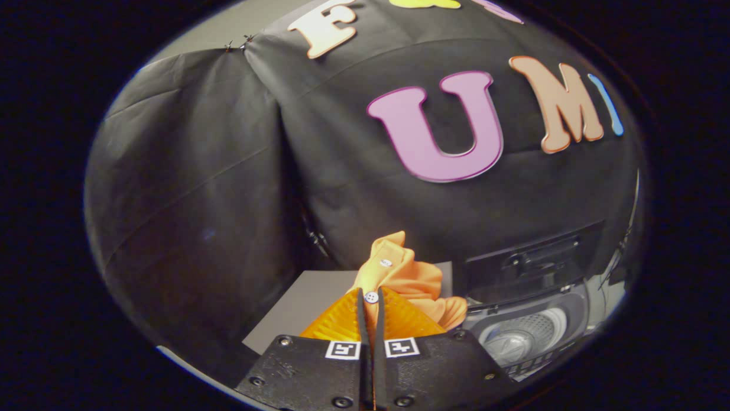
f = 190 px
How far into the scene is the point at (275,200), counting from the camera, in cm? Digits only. 57
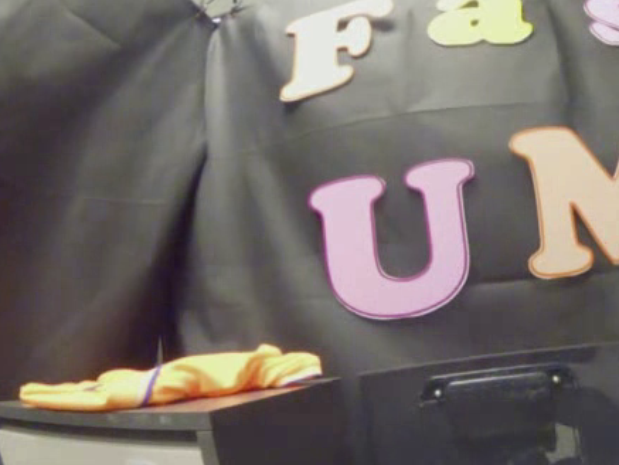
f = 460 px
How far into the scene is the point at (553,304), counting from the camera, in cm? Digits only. 68
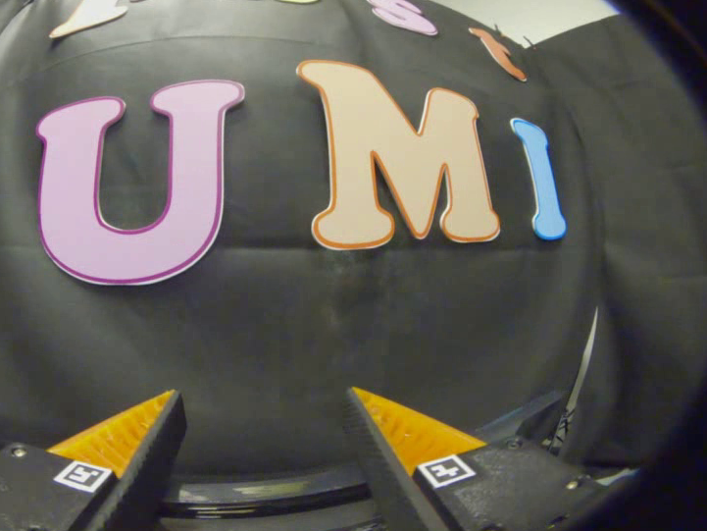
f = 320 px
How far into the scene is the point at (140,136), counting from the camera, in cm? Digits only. 28
